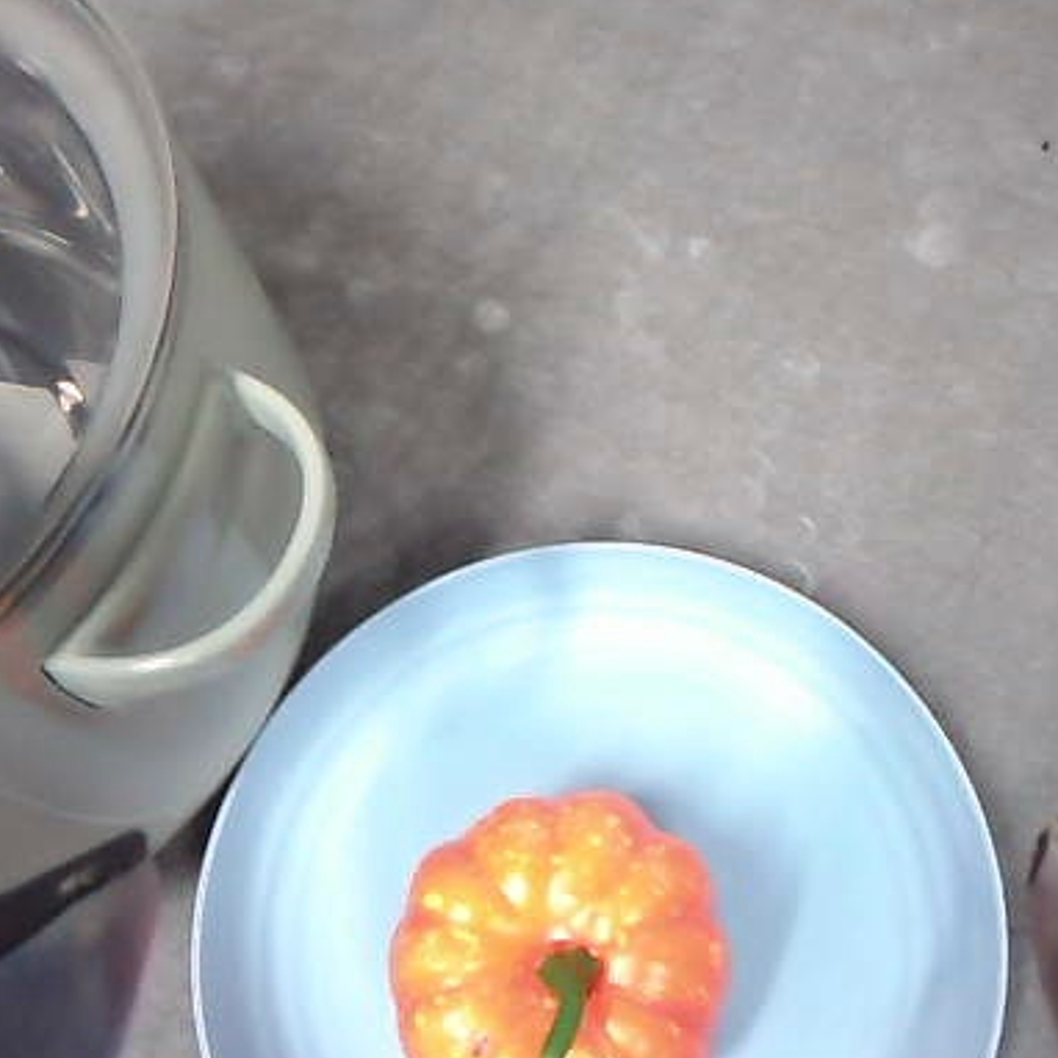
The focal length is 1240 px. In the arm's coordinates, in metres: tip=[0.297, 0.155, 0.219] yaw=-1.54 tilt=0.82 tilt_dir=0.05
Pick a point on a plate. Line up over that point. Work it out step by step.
Plate: pixel (799, 743)
Going straight down, the gripper lands at: (599, 1048)
Error right in the picture ≈ 0.055 m
Error up in the picture ≈ 0.085 m
Picture right, in the arm's axes = (cos(yaw), sin(yaw)) = (cos(-1.54), sin(-1.54)) = (0.031, -1.000)
Picture up, in the arm's axes = (-sin(yaw), cos(yaw)) = (1.000, 0.031)
Move = error right * picture right + error up * picture up = 0.055 * (0.031, -1.000) + 0.085 * (1.000, 0.031) = (0.087, -0.052) m
Goal = tip + move = (0.297, 0.155) + (0.087, -0.052) = (0.384, 0.103) m
Length of the move = sqrt(0.087^2 + (-0.052)^2) = 0.101 m
Already lined up (within 0.02 m)? 0.101 >= 0.02, so no
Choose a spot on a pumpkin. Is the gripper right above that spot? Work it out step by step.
Pumpkin: pixel (555, 965)
Going straight down, the gripper lands at: (599, 1048)
Error right in the picture ≈ -0.010 m
Error up in the picture ≈ 0.016 m
Picture right, in the arm's axes = (cos(yaw), sin(yaw)) = (cos(-1.54), sin(-1.54)) = (0.031, -1.000)
Picture up, in the arm's axes = (-sin(yaw), cos(yaw)) = (1.000, 0.031)
Move = error right * picture right + error up * picture up = -0.010 * (0.031, -1.000) + 0.016 * (1.000, 0.031) = (0.016, 0.010) m
Goal = tip + move = (0.297, 0.155) + (0.016, 0.010) = (0.313, 0.165) m
Length of the move = sqrt(0.016^2 + 0.010^2) = 0.019 m
Lined up (within 0.02 m)? 0.019 < 0.02, so yes
